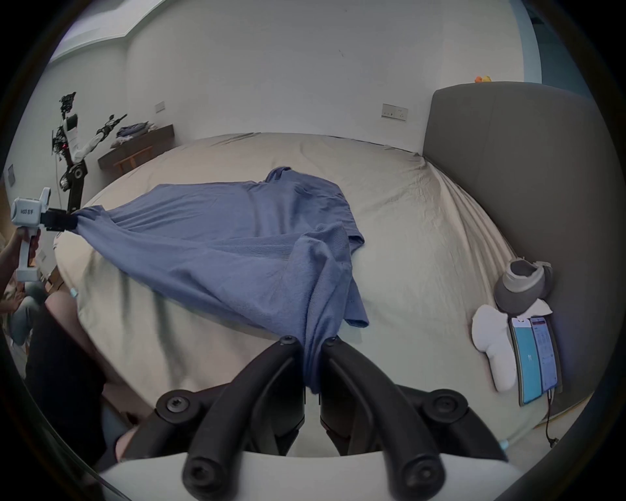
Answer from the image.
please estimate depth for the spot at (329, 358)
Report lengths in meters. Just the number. 0.073
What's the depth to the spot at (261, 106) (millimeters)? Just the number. 1074
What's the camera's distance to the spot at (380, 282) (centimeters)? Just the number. 24.2
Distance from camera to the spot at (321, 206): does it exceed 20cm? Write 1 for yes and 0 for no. 1
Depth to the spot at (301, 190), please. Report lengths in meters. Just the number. 0.360
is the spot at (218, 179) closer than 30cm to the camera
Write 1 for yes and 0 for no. 0
